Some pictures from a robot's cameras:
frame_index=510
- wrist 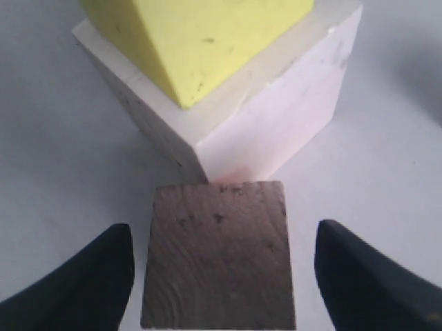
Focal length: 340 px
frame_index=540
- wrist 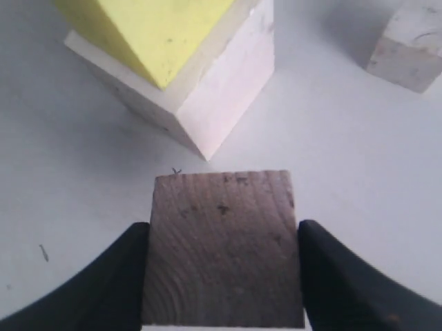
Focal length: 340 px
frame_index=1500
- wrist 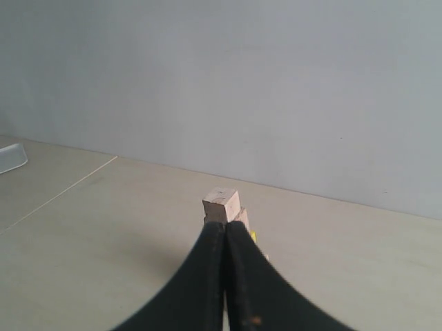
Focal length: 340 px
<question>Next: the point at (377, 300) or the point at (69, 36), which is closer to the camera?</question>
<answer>the point at (377, 300)</answer>
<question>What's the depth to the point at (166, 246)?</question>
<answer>75.2 cm</answer>
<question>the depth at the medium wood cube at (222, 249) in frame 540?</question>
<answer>9.9 cm</answer>
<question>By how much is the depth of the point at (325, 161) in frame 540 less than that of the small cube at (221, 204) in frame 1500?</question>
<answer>27.6 cm</answer>
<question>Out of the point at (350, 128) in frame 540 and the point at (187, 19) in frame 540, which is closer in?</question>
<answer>the point at (187, 19) in frame 540</answer>
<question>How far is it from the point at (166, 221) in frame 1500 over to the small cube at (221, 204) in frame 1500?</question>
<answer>36.5 cm</answer>
